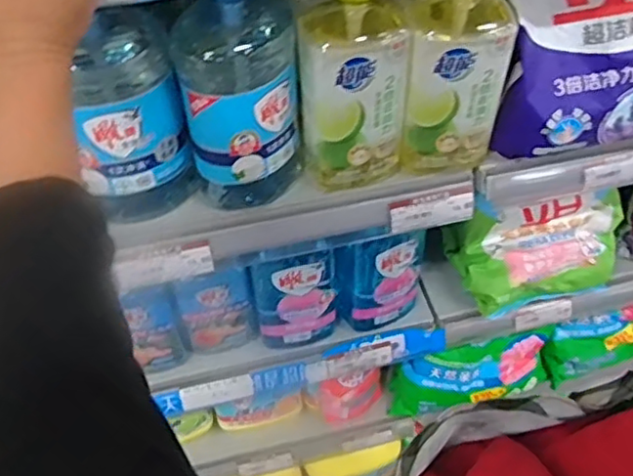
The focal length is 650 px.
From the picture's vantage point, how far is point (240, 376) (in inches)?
33.34

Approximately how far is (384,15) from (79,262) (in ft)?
1.239

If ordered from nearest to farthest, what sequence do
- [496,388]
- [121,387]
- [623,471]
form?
[623,471] < [121,387] < [496,388]

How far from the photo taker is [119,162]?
578mm

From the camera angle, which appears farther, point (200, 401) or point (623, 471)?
point (200, 401)

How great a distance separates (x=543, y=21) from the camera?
61.0 cm

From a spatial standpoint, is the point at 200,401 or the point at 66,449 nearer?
the point at 66,449

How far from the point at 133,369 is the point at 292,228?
1.194 ft

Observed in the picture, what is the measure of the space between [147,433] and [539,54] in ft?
1.646

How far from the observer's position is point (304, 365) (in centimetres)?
86.8

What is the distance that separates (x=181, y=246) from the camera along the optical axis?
630mm

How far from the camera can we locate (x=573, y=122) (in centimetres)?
62.7

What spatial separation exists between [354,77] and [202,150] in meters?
0.155

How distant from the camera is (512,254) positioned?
0.855 metres

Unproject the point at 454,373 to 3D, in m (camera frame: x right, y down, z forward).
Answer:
(0.222, 0.218, 1.030)

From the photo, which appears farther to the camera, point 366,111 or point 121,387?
point 366,111

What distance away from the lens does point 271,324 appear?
32.56 inches

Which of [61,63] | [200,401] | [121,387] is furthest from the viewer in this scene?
[200,401]

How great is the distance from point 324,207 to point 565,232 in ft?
1.239

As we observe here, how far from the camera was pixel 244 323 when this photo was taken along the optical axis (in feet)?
2.728

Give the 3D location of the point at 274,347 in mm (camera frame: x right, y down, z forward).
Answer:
(-55, 142, 843)

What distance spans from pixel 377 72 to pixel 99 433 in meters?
0.388

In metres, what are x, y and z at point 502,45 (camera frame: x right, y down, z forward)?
(0.163, -0.169, 0.561)
